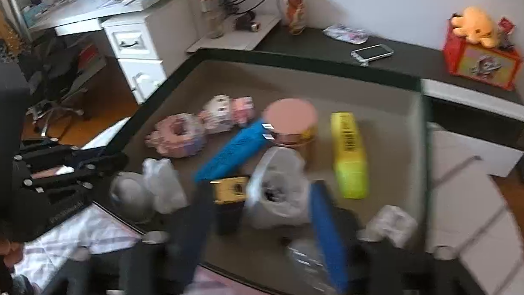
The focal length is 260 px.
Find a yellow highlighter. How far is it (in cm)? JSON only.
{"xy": [350, 155], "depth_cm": 22.7}
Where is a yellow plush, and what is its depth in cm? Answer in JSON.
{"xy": [473, 24], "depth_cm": 67.8}
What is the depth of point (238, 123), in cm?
28.3
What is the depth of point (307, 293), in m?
0.159
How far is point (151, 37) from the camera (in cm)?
89.6
